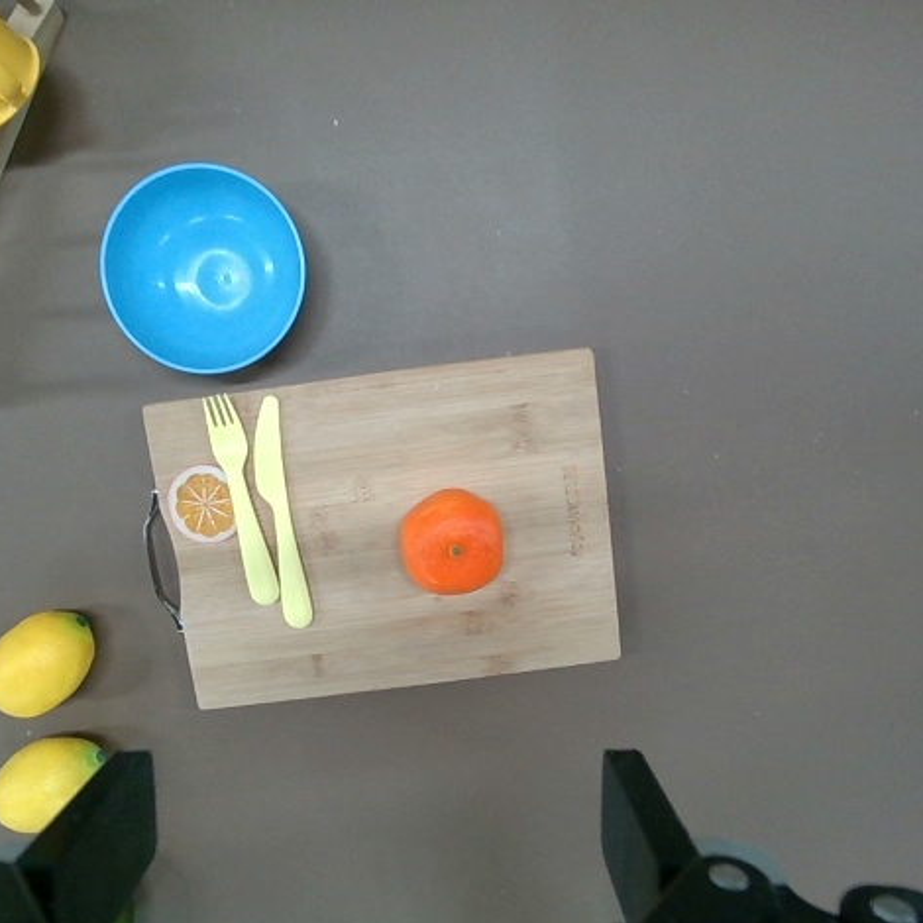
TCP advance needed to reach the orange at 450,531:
34.1 cm.
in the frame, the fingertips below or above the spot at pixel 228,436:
Below.
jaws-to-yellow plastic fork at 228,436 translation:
Left by 13.4 cm, up by 5.9 cm, forward by 38.8 cm.
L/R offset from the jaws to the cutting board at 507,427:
Right by 6.7 cm.
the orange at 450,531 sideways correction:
Right by 2.4 cm.
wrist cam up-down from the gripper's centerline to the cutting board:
Up by 6.6 cm.
